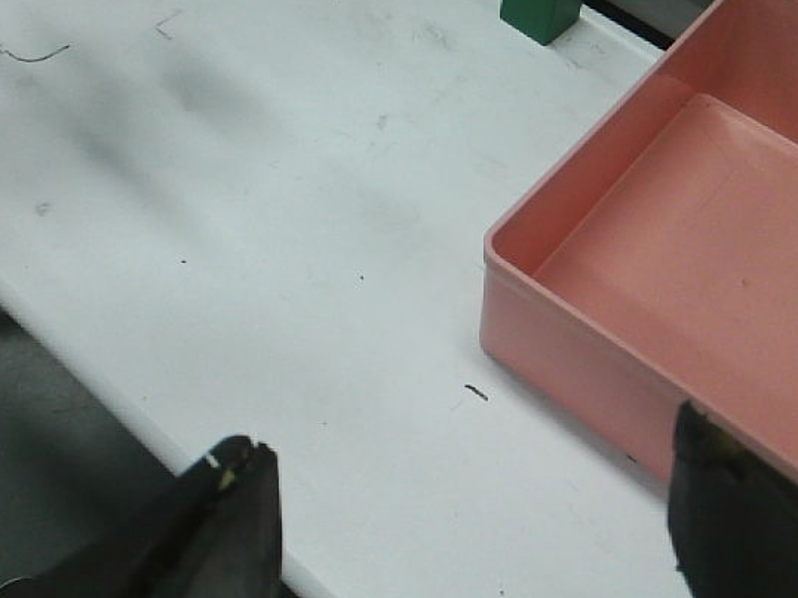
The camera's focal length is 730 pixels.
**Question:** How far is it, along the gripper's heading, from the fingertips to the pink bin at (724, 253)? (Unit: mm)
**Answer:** ~376 millimetres

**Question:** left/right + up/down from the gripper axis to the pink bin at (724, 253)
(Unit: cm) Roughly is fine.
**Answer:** 18 centimetres right / 8 centimetres down

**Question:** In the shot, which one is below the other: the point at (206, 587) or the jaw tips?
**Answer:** the point at (206, 587)

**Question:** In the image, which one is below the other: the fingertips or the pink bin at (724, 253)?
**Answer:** the fingertips

